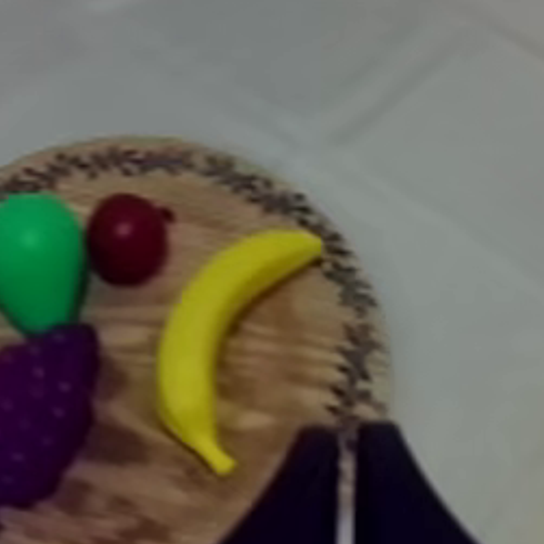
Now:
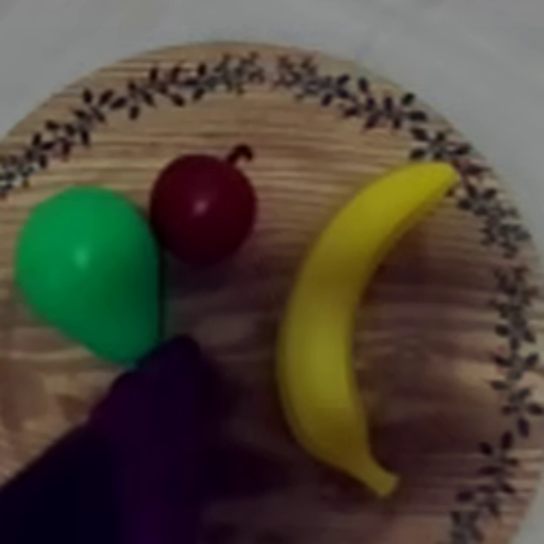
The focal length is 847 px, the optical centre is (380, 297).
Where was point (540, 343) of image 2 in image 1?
[375, 383]
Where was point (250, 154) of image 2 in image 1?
[172, 218]
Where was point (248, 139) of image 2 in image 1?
[173, 207]
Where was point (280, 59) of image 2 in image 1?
[208, 157]
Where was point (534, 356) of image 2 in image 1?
[367, 391]
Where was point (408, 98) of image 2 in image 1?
[299, 197]
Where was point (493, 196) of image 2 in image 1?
[352, 272]
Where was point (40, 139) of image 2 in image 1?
[17, 178]
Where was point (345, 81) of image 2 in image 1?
[254, 178]
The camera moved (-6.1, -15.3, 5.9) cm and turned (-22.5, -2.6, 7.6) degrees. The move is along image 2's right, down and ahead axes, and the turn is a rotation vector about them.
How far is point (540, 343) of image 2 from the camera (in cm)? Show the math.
In image 1: (375, 383)
Lens distortion: small
With the camera's turn undone = (375, 383) rotated by (22.5, 2.6, -7.6) degrees = (403, 41)
Shift in y = 41 - 343 = -302 px
Pixels from centre = 41 - 297 = -256 px
Depth = (focal length * move down - pixels from centre * move ahead) / shift = (847 * (-15.3) - (-256) * 5.9) / (-302) = (-12959.1 - (-1510.4)) / (-302) = -11448.7 / (-302) = 37.9 cm
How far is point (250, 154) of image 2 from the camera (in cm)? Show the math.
In image 1: (172, 218)
Lens distortion: small
With the camera's turn undone = (172, 218) rotated by (22.5, 2.6, -7.6) degrees = (158, -115)
Shift in y = -115 - 154 = -269 px
Pixels from centre = -115 - 297 = -412 px
Depth = (focal length * move down - pixels from centre * move ahead) / shift = (847 * (-15.3) - (-412) * 5.9) / (-269) = (-12959.1 - (-2430.8)) / (-269) = -10528.3 / (-269) = 39.1 cm
